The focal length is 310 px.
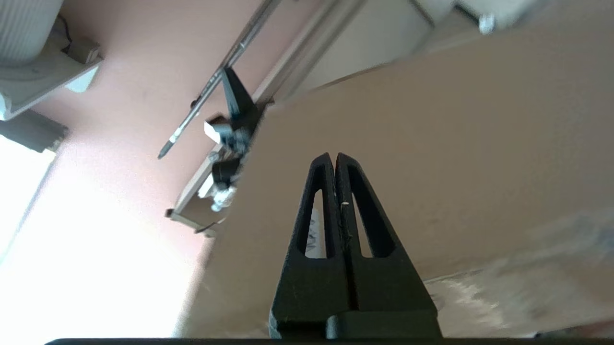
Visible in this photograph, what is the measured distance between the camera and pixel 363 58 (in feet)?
3.432

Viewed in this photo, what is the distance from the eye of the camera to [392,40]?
3.393 ft

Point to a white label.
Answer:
(314, 234)
